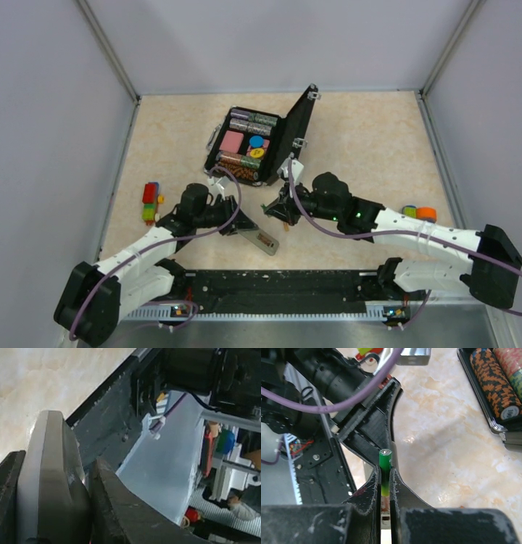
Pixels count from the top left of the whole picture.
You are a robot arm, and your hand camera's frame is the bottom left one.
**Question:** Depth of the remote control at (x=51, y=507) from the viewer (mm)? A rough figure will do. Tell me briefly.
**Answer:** Its depth is about 105 millimeters.

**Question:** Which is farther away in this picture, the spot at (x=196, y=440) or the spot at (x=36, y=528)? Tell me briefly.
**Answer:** The spot at (x=196, y=440) is further.

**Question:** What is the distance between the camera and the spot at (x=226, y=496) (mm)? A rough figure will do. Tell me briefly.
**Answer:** Depth: 1595 millimeters.

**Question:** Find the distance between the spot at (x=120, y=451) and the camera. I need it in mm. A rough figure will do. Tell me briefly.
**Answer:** I'd estimate 469 millimeters.

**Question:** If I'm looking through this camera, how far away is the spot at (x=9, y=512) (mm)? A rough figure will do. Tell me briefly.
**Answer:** Around 94 millimeters.

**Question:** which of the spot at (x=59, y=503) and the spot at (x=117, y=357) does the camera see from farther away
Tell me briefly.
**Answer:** The spot at (x=117, y=357).

